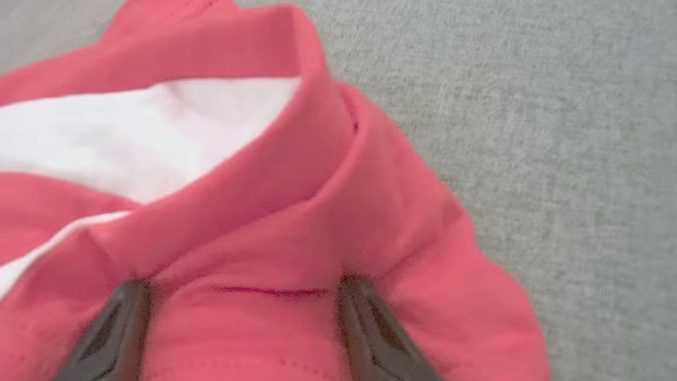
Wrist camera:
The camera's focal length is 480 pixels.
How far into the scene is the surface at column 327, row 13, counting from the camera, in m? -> 0.182
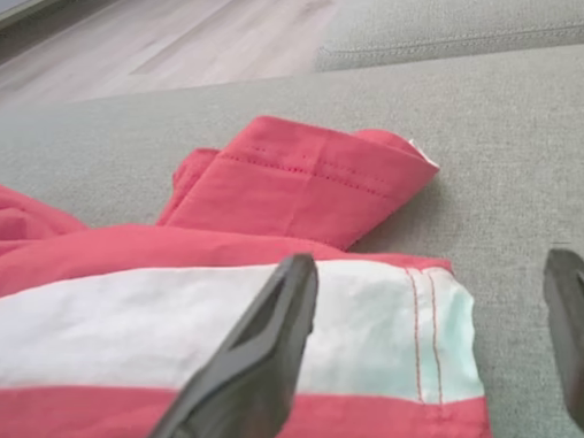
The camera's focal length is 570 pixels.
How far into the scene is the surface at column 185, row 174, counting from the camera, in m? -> 0.224
